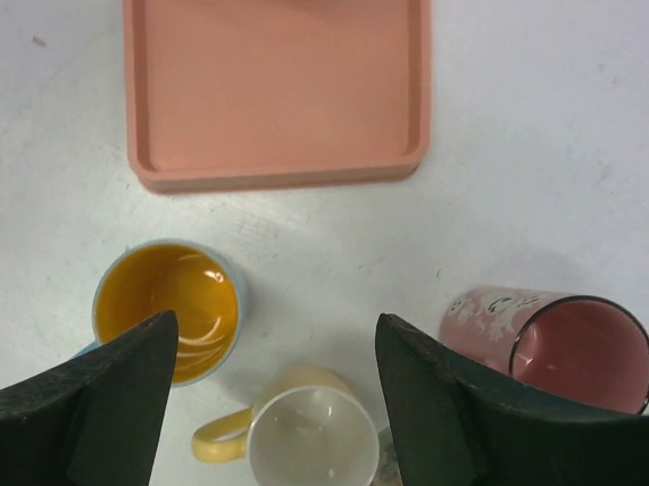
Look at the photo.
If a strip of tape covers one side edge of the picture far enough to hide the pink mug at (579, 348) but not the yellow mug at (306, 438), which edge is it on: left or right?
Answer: Right
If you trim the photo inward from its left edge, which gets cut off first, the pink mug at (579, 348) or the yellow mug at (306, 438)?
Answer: The yellow mug
